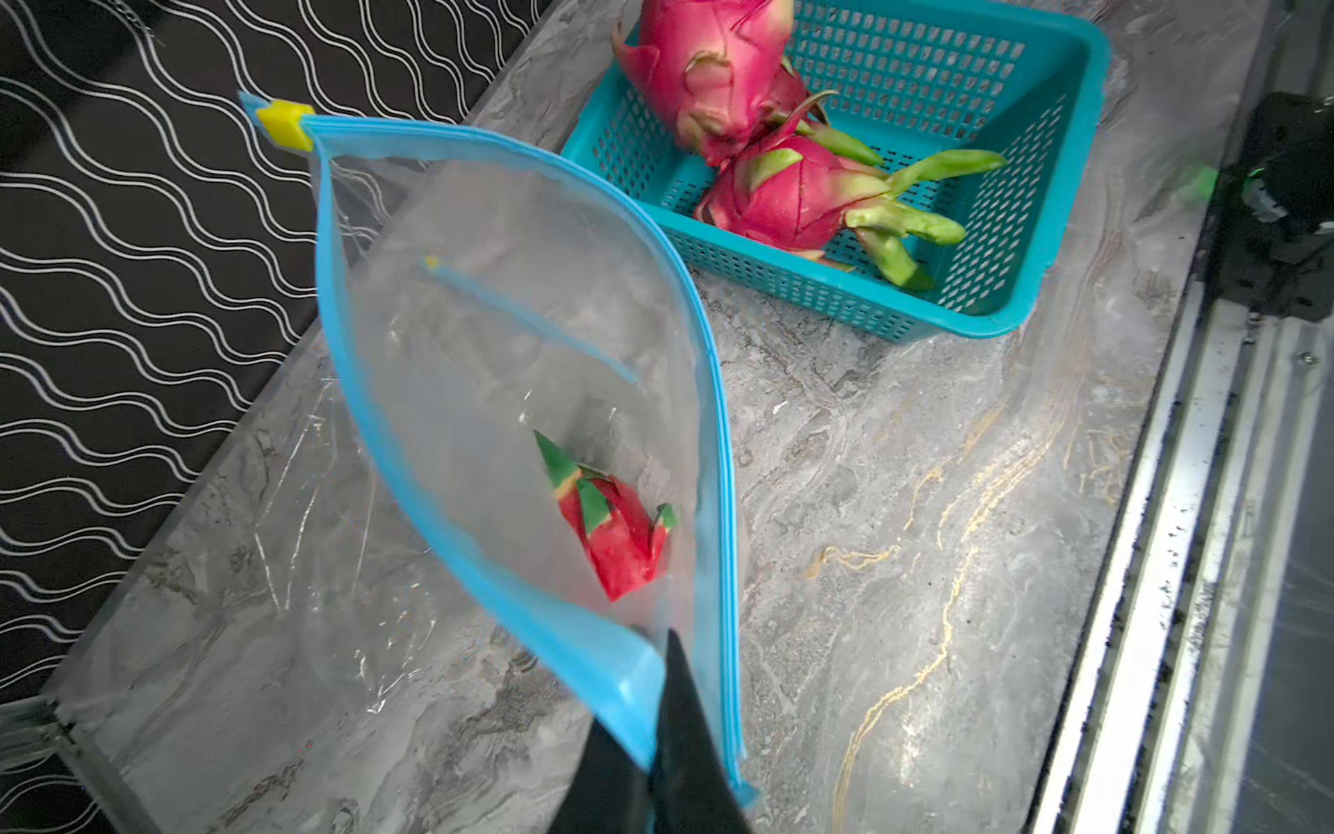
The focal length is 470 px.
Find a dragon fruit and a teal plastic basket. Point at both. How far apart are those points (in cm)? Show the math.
Dragon fruit: pixel (789, 195), depth ≈ 34.4 cm
Teal plastic basket: pixel (947, 74), depth ≈ 39.2 cm
Difference across the image ≈ 18.7 cm
Depth difference = 39.2 - 34.4 = 4.8 cm
Distance = √(difference across the image² + depth difference²) = √(18.7² + 4.8²) = 19.3 cm
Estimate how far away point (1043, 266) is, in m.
0.295
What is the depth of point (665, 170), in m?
0.481
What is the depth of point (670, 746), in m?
0.066
